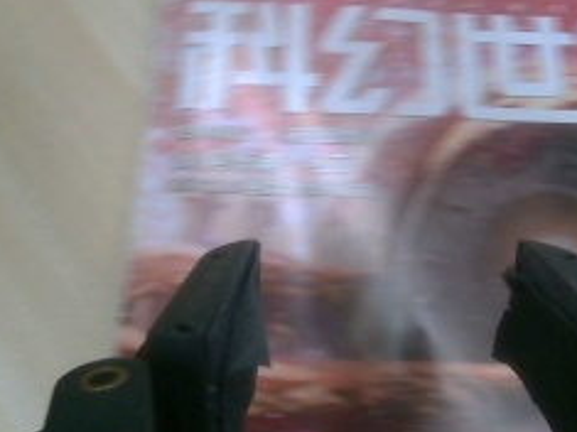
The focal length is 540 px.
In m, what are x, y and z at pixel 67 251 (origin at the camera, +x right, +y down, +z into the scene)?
(-0.063, 0.010, 0.159)

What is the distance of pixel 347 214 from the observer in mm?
154

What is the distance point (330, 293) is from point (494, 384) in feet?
0.17

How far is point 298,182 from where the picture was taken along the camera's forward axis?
15.8 cm

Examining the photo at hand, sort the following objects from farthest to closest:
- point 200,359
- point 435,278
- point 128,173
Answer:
point 128,173 → point 435,278 → point 200,359

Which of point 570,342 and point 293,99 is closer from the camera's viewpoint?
point 570,342

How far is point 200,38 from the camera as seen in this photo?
184 millimetres

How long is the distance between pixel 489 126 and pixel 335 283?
7.1 centimetres

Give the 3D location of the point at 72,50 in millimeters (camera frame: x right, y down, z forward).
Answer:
(-70, -54, 183)

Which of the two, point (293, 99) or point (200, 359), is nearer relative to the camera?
point (200, 359)

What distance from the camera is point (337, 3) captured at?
0.19 meters

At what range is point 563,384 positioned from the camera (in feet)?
0.25

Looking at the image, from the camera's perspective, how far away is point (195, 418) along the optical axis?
0.07 m

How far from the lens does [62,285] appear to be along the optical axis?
0.15 meters

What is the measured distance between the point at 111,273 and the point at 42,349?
1.05 inches

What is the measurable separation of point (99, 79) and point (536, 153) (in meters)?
0.14

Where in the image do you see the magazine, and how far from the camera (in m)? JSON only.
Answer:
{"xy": [457, 158], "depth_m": 0.159}

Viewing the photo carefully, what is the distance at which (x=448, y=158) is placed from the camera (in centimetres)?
15.9
